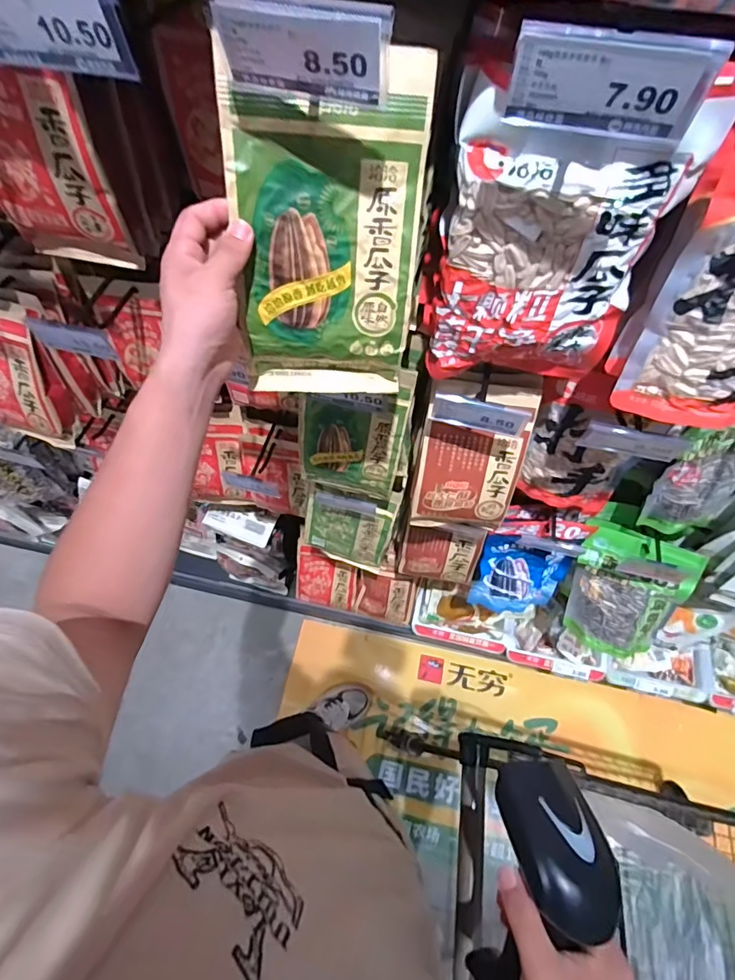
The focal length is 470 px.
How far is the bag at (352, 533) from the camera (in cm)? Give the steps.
Endpoints: (305, 518), (394, 532)
True size ≈ 18.0 cm
Apparent size = √((394 - 305)² + (532 - 518)²) = 90 px
Depth = focal length × true size / apparent size = 470 × 18.0 / 90 = 94.0 cm
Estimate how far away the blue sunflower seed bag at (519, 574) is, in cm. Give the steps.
Endpoints: (477, 563), (556, 591)
True size ≈ 15.9 cm
Apparent size = √((556 - 477)² + (591 - 563)²) = 84 px
Depth = focal length × true size / apparent size = 470 × 15.9 / 84 = 89.0 cm
